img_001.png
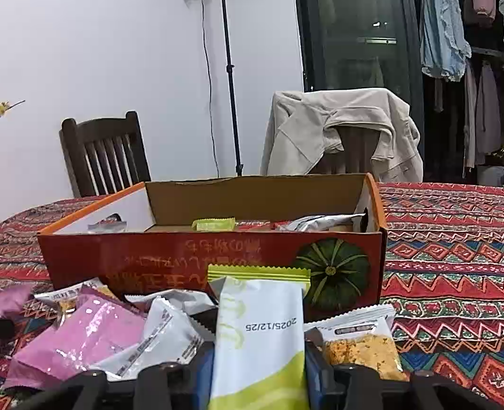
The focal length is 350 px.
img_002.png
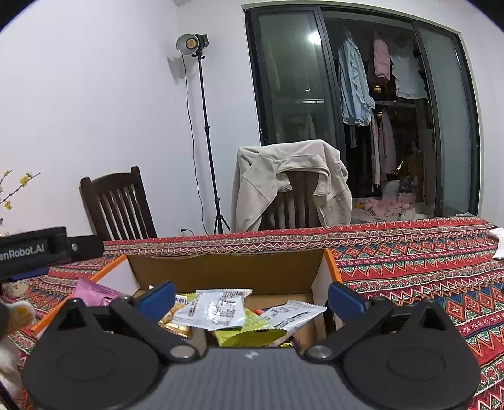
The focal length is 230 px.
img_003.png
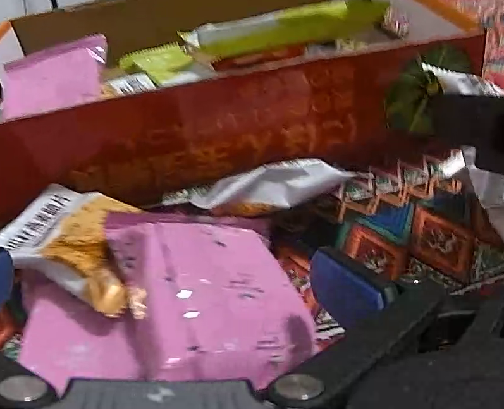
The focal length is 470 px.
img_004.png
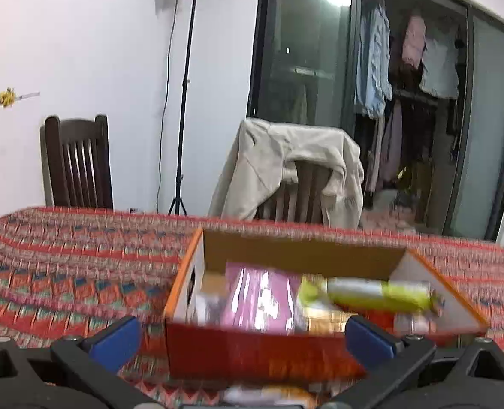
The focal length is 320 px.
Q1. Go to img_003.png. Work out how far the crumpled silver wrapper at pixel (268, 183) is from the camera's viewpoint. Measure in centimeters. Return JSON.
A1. {"estimate_cm": 20.8}

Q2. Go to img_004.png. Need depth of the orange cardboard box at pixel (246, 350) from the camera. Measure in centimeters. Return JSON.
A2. {"estimate_cm": 24.4}

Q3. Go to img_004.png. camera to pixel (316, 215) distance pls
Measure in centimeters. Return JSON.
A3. {"estimate_cm": 130.9}

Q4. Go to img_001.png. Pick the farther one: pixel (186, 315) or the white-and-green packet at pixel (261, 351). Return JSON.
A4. {"estimate": "pixel (186, 315)"}

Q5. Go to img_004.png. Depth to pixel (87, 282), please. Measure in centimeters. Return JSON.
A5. {"estimate_cm": 39.5}

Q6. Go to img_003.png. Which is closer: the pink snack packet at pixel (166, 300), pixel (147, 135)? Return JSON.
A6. {"estimate": "pink snack packet at pixel (166, 300)"}

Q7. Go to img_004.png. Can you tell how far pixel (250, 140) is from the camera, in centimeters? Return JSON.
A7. {"estimate_cm": 123.0}

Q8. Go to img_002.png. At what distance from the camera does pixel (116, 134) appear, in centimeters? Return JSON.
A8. {"estimate_cm": 93.7}

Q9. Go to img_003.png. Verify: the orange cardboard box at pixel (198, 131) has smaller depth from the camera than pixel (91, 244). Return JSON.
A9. {"estimate": false}

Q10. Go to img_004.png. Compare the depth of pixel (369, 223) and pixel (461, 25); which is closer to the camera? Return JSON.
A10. {"estimate": "pixel (461, 25)"}

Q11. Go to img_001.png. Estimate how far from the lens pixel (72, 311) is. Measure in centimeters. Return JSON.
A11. {"estimate_cm": 22.7}

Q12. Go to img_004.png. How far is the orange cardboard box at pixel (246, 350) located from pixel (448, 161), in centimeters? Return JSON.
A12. {"estimate_cm": 388.9}

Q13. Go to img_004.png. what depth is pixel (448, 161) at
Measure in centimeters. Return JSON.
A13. {"estimate_cm": 327.9}

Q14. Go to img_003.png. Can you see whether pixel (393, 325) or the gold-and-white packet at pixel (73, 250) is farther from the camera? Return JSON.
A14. {"estimate": "gold-and-white packet at pixel (73, 250)"}

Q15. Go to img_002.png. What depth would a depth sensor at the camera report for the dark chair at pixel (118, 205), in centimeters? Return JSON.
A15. {"estimate_cm": 94.1}

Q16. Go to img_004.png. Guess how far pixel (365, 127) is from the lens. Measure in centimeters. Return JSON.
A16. {"estimate_cm": 317.6}

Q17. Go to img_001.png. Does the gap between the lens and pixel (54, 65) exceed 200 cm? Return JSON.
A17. {"estimate": false}

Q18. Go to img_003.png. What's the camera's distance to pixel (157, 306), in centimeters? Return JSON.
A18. {"estimate_cm": 14.9}

